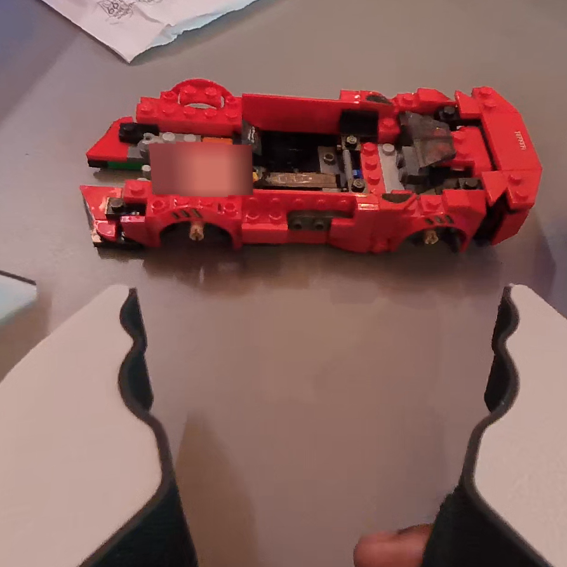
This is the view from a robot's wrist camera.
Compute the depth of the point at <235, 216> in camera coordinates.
0.18 meters
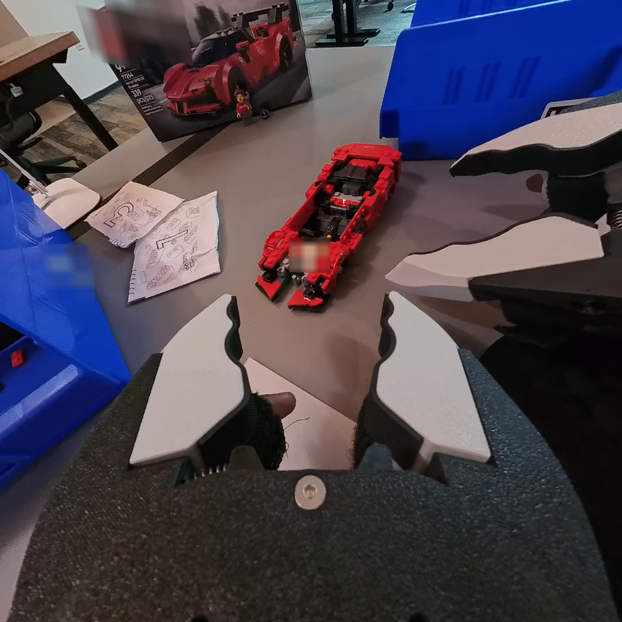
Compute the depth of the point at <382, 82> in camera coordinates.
0.38 meters
